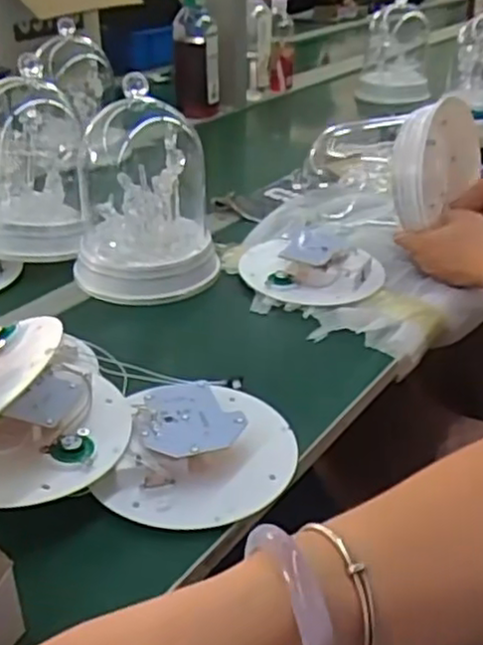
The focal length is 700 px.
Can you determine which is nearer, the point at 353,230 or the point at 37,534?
the point at 37,534

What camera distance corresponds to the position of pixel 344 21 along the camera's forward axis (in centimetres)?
212.6

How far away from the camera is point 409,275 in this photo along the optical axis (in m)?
0.737

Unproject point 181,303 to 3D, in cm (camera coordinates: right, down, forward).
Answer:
(-5.9, -1.9, 69.3)

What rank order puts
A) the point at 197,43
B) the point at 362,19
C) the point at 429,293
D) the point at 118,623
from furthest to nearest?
the point at 362,19, the point at 197,43, the point at 429,293, the point at 118,623

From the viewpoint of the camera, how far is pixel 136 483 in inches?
18.14

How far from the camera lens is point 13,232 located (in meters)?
0.719

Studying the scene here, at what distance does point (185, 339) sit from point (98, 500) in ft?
0.752

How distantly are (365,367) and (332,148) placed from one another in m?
0.283

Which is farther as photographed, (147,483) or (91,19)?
(91,19)

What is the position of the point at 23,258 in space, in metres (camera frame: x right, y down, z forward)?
(-0.227, -0.066, 0.725)

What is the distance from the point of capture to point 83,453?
1.499 ft

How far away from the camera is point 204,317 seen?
67.9cm

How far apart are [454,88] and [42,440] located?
1.046 m

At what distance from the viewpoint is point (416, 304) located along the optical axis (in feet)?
2.236

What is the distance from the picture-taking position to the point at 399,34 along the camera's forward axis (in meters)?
1.419

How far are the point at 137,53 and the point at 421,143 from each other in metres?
0.982

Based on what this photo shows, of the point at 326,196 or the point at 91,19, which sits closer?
the point at 326,196

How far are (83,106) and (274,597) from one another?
35.48 inches

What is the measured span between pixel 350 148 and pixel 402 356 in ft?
0.892

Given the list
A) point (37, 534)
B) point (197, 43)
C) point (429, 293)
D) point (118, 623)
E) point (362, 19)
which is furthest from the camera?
point (362, 19)

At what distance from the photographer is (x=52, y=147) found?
2.417 ft

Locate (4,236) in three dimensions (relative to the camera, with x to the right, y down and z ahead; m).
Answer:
(-0.244, -0.089, 0.716)
